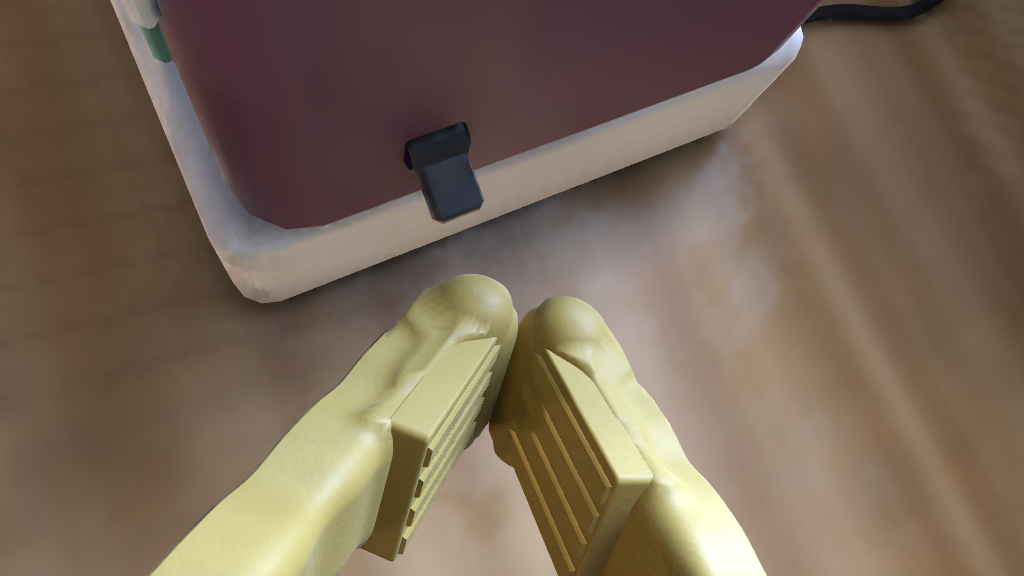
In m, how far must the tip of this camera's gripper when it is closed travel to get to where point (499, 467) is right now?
0.15

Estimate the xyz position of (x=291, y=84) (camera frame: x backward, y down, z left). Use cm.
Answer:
(-14.3, -3.7, 4.0)

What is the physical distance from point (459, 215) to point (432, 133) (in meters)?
0.02

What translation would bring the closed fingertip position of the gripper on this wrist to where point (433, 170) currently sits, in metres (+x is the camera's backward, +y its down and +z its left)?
(-0.057, -0.040, 0.018)

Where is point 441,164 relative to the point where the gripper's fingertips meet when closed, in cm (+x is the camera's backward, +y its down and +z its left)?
(-5.8, -4.2, 1.6)

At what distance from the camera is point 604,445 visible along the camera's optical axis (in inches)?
3.99

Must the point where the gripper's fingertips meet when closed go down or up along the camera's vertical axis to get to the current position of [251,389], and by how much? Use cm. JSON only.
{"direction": "down", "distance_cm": 2.3}

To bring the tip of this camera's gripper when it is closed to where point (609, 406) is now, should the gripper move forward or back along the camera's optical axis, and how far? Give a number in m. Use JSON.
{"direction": "back", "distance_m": 0.026}

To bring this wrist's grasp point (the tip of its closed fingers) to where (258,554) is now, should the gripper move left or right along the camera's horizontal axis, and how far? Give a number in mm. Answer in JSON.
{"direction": "left", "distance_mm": 22}

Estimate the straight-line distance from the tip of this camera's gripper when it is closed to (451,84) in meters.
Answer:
0.07

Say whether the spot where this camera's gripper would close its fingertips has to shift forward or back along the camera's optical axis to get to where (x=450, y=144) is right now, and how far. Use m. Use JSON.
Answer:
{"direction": "forward", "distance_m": 0.056}

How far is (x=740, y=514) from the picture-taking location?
288 mm

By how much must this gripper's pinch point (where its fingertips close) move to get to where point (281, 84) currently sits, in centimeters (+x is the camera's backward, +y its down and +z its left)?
(-0.7, -4.8, 4.0)

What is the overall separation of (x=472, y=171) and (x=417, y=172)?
1.4cm

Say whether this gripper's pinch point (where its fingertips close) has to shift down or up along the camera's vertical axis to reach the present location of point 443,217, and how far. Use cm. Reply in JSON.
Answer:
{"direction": "up", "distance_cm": 2.9}

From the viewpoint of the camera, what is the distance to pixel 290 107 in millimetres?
151

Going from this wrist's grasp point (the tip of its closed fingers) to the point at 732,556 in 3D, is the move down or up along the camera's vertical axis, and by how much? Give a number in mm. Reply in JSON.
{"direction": "down", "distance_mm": 20}

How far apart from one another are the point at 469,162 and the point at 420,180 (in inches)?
0.53

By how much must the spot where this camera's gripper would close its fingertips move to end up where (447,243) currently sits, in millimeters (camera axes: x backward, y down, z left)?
(-159, -28, 23)

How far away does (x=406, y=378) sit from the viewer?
0.10 m
